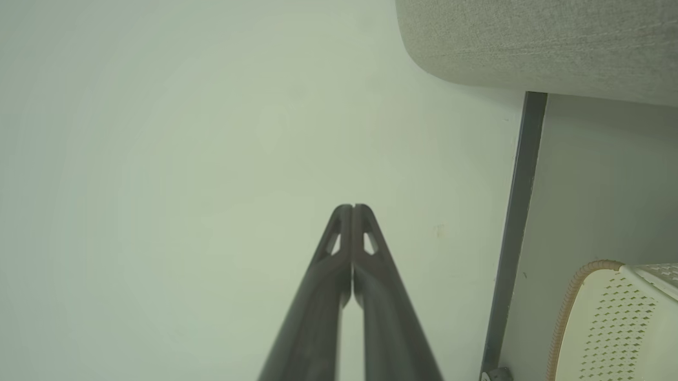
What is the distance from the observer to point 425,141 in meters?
0.602

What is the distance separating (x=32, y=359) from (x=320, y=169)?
731mm

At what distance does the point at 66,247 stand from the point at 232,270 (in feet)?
0.947

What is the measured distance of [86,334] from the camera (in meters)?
0.666

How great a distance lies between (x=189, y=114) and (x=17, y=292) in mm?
484

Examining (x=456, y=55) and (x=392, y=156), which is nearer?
(x=456, y=55)

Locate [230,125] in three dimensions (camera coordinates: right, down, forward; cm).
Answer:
(-17.9, -10.8, 55.6)

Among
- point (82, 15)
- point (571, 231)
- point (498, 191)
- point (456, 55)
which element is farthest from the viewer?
point (498, 191)

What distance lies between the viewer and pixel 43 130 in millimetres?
525

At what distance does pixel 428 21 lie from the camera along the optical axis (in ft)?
1.049

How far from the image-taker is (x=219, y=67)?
52.0cm

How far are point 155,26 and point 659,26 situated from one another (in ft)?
1.881

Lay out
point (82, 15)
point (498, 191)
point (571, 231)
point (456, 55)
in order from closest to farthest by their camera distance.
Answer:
point (456, 55) < point (82, 15) < point (571, 231) < point (498, 191)

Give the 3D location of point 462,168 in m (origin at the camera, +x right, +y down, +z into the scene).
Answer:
(0.253, -0.046, 0.632)

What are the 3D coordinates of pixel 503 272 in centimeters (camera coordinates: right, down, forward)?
(40.5, 20.1, 73.9)

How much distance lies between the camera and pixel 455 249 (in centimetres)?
70.6

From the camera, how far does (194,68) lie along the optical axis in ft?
1.701

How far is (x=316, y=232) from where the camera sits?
0.629m

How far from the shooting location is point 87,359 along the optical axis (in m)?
0.689

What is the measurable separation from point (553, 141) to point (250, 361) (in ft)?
2.711

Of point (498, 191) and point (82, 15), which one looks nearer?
point (82, 15)

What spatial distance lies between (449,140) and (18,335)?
0.942m

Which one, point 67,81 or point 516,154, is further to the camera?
point 516,154
